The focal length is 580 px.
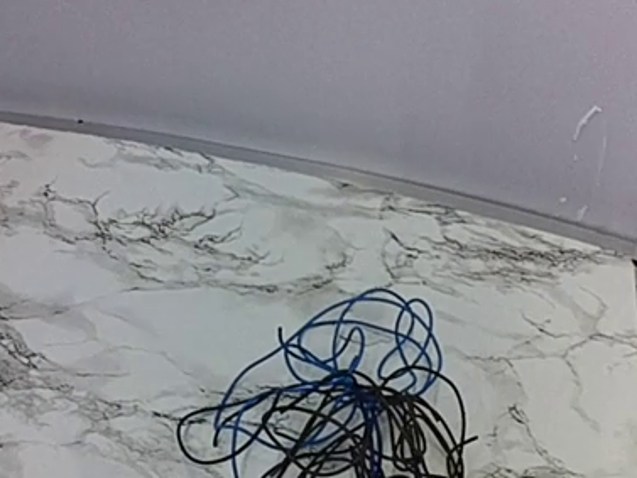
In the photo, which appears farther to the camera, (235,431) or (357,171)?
(357,171)

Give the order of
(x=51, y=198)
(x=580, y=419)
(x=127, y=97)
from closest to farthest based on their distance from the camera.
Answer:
(x=580, y=419), (x=51, y=198), (x=127, y=97)

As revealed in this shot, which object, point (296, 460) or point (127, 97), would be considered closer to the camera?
point (296, 460)

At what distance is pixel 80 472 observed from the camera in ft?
0.901

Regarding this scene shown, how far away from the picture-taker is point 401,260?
39.5cm

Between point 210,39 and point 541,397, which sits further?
point 210,39

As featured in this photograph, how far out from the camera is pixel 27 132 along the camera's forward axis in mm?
489

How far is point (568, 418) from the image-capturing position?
31.3 cm

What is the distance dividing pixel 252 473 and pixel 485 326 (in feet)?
0.571

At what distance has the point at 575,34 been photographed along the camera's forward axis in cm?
35.2

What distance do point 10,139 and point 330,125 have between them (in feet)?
0.958

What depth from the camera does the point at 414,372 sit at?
1.091 feet

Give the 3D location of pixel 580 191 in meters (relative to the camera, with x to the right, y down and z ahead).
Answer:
(0.209, -0.041, 0.436)

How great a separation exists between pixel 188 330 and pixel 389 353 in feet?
0.400

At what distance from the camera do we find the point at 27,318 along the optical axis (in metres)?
0.343

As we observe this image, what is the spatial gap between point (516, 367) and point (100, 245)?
0.290 m

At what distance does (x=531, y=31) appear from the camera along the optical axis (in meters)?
0.361

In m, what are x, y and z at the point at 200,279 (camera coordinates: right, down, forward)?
(-0.077, 0.026, 0.374)

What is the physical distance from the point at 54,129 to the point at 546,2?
0.419 m

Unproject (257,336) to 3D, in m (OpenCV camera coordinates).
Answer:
(-0.037, 0.058, 0.345)

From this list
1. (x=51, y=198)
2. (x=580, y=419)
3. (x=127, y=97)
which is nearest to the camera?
(x=580, y=419)

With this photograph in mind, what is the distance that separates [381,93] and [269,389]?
235 mm

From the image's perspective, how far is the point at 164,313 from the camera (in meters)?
0.353
